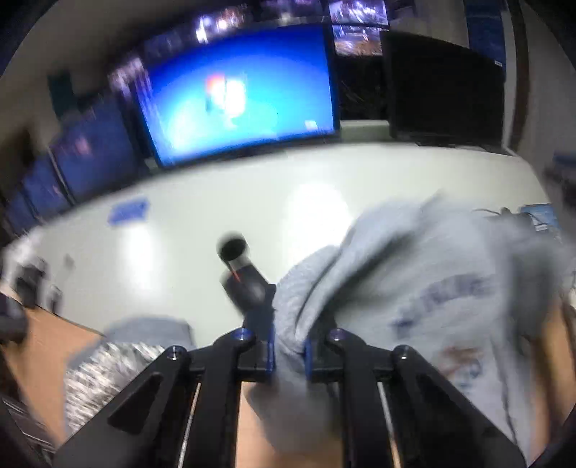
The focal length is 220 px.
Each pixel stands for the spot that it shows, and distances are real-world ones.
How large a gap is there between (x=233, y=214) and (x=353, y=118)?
0.389m

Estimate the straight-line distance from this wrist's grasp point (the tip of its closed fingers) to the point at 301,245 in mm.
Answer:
240

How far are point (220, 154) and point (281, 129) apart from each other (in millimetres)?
174

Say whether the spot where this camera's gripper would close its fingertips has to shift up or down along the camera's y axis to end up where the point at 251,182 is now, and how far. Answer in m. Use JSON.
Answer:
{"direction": "up", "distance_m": 0.147}

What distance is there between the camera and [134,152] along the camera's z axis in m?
0.520

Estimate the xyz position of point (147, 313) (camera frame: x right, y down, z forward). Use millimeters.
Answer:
(-265, 147, 334)

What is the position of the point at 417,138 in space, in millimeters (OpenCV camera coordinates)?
(345, -258, 480)

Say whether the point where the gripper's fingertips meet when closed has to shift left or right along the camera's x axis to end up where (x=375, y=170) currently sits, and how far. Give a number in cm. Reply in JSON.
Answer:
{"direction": "right", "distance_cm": 18.3}

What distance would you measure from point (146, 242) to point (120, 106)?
423mm

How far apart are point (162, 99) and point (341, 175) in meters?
0.497

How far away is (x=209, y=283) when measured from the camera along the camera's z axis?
1.183ft

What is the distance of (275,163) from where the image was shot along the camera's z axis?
0.479 m

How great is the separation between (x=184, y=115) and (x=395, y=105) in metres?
0.543

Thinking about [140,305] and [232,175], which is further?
[232,175]

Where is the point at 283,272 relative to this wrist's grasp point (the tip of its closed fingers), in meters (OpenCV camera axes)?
(-0.007, 0.025, 0.221)

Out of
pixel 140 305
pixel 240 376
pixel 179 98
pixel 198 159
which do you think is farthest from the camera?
pixel 198 159

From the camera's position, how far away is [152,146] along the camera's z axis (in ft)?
1.707

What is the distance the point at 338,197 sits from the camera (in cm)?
40.6

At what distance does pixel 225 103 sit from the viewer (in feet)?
1.495

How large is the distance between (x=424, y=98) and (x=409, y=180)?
275mm

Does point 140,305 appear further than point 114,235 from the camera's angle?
No

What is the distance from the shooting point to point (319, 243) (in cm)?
36.5

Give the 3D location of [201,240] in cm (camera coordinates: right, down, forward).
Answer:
(-16.8, 1.0, 40.4)

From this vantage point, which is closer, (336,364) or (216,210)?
(336,364)

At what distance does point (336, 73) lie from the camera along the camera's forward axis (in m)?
0.384

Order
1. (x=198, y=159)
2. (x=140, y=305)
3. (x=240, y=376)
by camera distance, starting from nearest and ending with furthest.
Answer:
1. (x=240, y=376)
2. (x=140, y=305)
3. (x=198, y=159)

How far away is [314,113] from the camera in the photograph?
0.472 m
